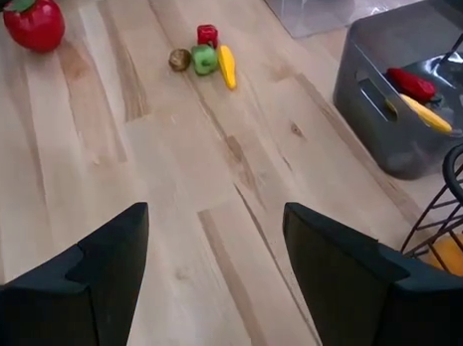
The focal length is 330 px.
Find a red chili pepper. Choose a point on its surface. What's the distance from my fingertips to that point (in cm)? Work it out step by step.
Where the fingertips would meet: pixel (224, 220), depth ≈ 10.9 cm
Red chili pepper: pixel (419, 88), depth ≈ 32.8 cm
Ahead = object depth − fingertip depth = 32.8 − 10.9 = 21.9 cm
Right of the fingertips ≈ 22.1 cm
Down from the fingertips ≈ -9.6 cm
Distance = √(ahead² + right² + down²) = √(21.9² + 22.1² + (-9.6)²) = 32.6 cm
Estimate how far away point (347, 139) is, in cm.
32.4
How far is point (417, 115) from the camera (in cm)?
23.9
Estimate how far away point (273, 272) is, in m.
0.27
